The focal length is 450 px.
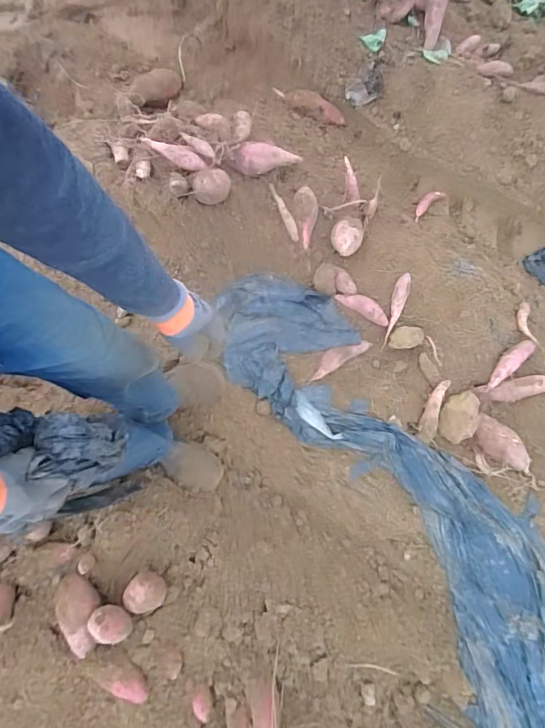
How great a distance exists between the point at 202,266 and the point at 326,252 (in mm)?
355

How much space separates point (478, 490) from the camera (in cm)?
109.2

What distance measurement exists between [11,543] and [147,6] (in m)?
1.669

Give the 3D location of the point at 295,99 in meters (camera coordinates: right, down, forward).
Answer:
(0.092, -0.890, 1.434)

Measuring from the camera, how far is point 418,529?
3.668 ft

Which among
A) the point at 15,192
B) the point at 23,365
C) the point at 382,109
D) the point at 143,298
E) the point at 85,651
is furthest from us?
the point at 382,109

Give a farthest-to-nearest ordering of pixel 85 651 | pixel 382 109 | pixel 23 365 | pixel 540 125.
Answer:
1. pixel 382 109
2. pixel 540 125
3. pixel 85 651
4. pixel 23 365

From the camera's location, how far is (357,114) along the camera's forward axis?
55.51 inches

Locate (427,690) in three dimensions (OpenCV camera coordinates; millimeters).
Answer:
(388, 775, 1100)

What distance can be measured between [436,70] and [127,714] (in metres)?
1.901

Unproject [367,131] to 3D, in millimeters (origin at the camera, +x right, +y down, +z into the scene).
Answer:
(334, -792, 1427)

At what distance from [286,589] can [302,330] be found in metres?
0.627

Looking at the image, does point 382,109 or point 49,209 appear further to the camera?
point 382,109

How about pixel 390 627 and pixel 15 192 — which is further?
pixel 390 627

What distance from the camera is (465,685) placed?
3.489 feet

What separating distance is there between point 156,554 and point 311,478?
0.408 meters

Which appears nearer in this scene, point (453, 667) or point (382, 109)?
point (453, 667)

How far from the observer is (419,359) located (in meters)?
1.176

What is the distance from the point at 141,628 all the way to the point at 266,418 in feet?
1.766

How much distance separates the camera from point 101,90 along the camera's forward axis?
1469 mm

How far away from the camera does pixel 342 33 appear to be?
1314 millimetres

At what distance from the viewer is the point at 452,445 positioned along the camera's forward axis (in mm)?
1143

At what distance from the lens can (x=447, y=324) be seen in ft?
3.764
